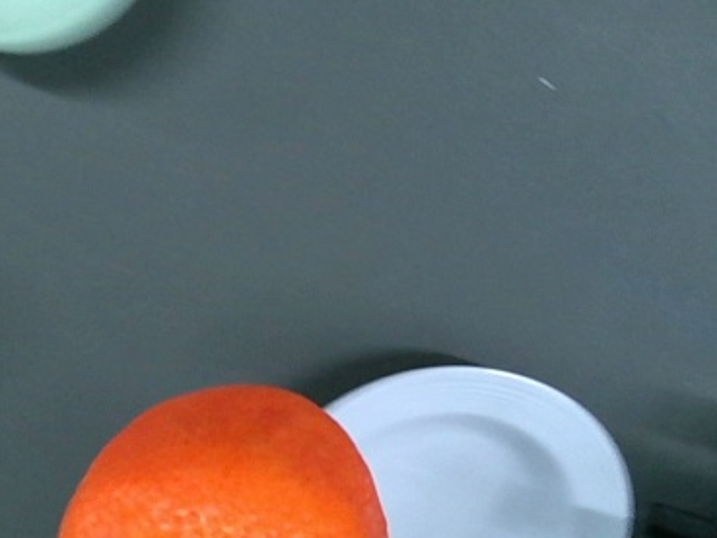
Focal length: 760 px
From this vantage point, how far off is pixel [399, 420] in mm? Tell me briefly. That's 416 mm.
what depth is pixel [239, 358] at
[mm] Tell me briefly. 422 mm.
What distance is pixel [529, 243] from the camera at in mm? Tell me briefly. Close to 430 mm.
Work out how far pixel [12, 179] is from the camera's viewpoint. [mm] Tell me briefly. Maybe 378 mm.
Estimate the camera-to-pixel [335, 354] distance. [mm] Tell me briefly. Roughly 430 mm from the viewpoint.
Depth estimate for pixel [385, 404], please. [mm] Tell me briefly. I'd estimate 408 mm.
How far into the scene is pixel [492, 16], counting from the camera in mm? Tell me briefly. Roughly 395 mm from the viewpoint.
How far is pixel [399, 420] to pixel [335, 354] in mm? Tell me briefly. Around 52 mm.
